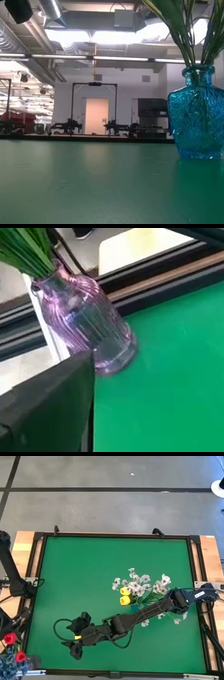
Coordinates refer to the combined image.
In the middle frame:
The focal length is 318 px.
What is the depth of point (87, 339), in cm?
30.5
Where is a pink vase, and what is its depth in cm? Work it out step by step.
Pixel: (86, 323)
Edges: (61, 337), (108, 299)
Size in pixels = sqrt((108 - 61)**2 + (337 - 299)**2) = 60 px
True size ~ 5.7 cm
Distance from the camera = focal length * true size / size in pixels = 318 * 5.7 / 60 = 30.2 cm
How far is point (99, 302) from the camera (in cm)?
30.3
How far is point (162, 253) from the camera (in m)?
0.412
